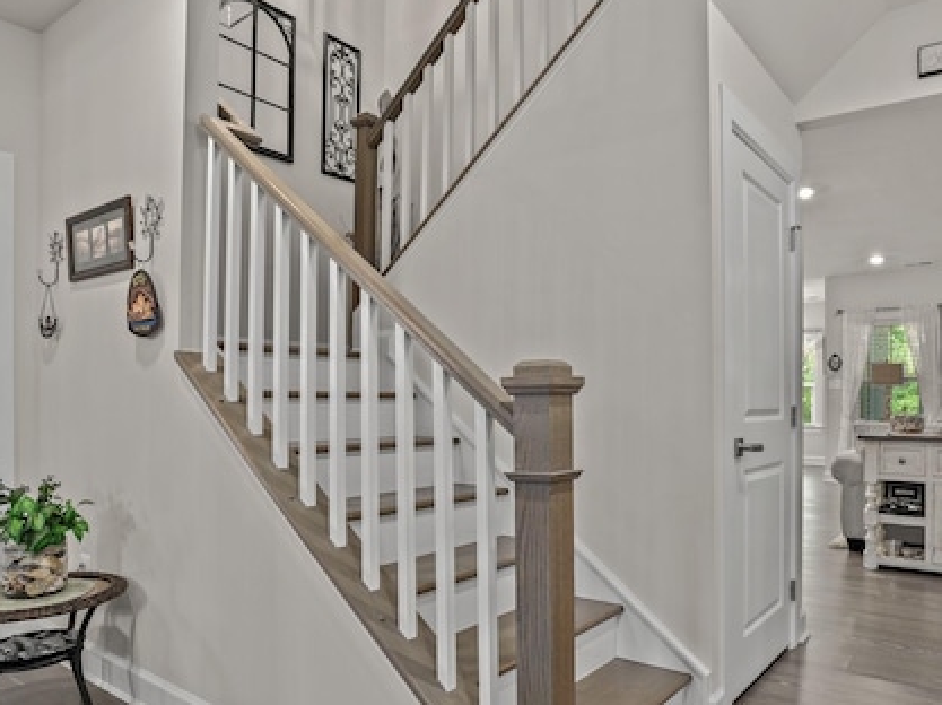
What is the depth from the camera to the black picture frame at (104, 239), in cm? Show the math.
Edge pixels: (129, 196), (70, 282)
True size across the view ≈ 39.6 cm
Size in pixels = √((129 − 70)² + (282 − 196)²) = 104 px
Focal length ≈ 710 px
Distance from the camera = focal length × true size / size in pixels = 710 × 39.6 / 104 = 270.3 cm
